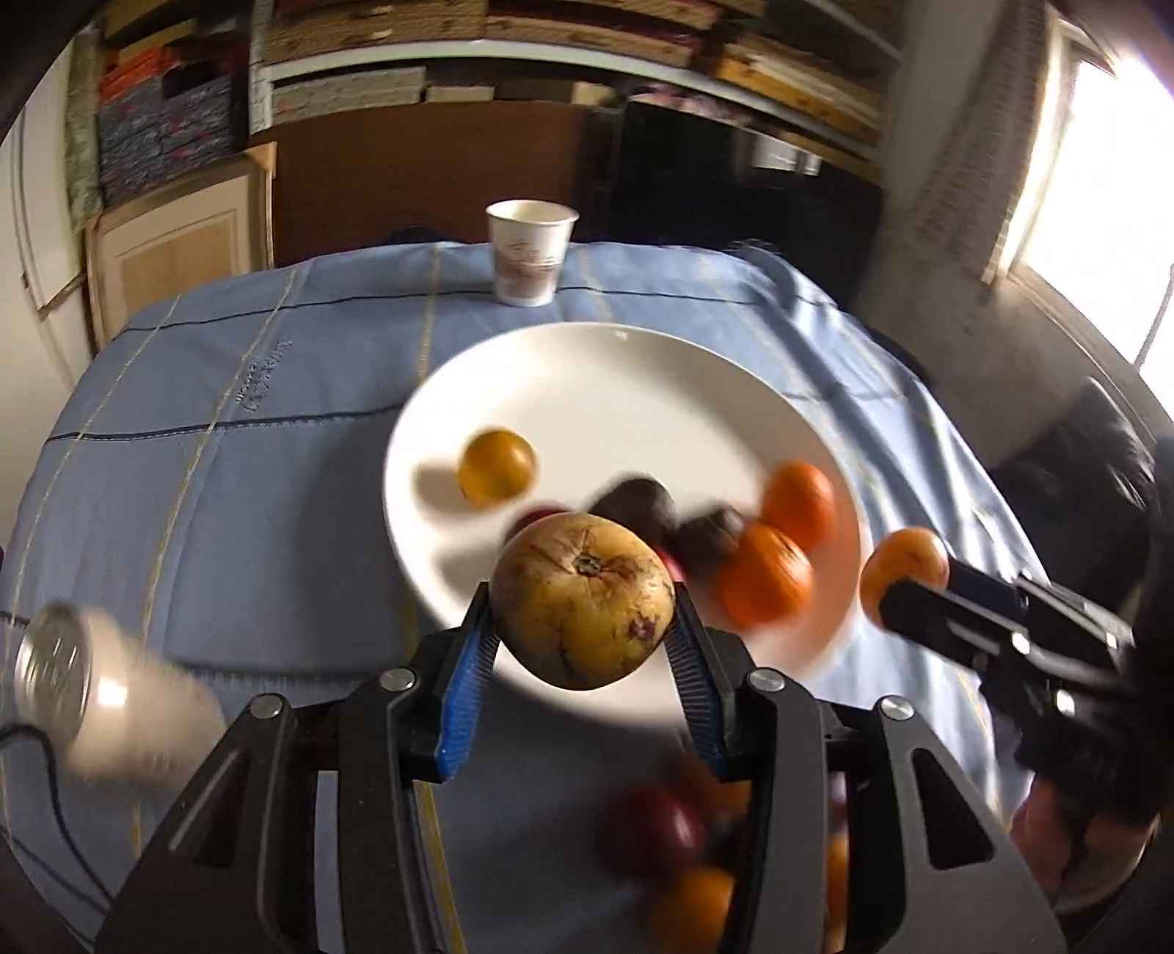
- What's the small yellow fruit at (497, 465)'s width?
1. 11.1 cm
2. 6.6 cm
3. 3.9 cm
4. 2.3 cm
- 3. 3.9 cm
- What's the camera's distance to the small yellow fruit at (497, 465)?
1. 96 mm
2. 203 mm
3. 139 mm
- 2. 203 mm
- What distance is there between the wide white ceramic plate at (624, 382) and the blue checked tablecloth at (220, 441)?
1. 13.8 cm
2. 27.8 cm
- 2. 27.8 cm
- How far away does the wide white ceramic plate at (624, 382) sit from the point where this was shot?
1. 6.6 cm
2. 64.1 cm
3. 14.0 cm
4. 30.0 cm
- 4. 30.0 cm
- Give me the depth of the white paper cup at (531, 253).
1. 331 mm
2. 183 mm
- 1. 331 mm
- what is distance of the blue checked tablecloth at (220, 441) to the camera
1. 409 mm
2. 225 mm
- 2. 225 mm
